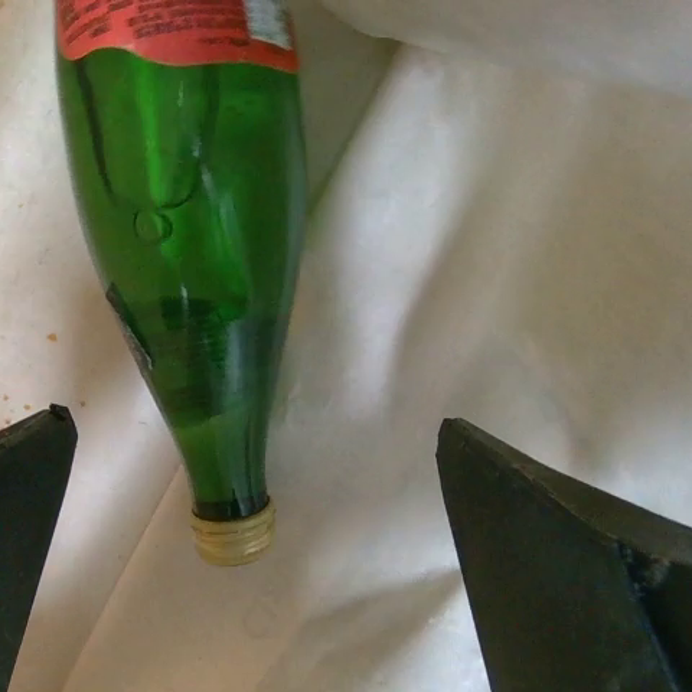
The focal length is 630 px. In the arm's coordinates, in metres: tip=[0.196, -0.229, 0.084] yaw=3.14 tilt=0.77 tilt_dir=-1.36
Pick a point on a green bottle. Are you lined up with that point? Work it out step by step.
Green bottle: pixel (192, 245)
Spot straight below the gripper: (304, 372)
Gap right in the image ≈ -0.018 m
Gap up in the image ≈ 0.043 m
Image right, in the arm's axes = (cos(yaw), sin(yaw)) = (cos(3.14), sin(3.14)) = (-1.000, 0.002)
Image up, in the arm's axes = (-sin(yaw), cos(yaw)) = (-0.002, -1.000)
Move = gap right × image right + gap up × image up = -0.018 × (-1.000, 0.002) + 0.043 × (-0.002, -1.000) = (0.018, -0.043) m
Target = tip + move = (0.196, -0.229) + (0.018, -0.043) = (0.214, -0.272) m
Distance to move = √(0.018² + (-0.043)²) = 0.047 m
Lined up (within 0.02 m)? 0.047 ≥ 0.02, so no
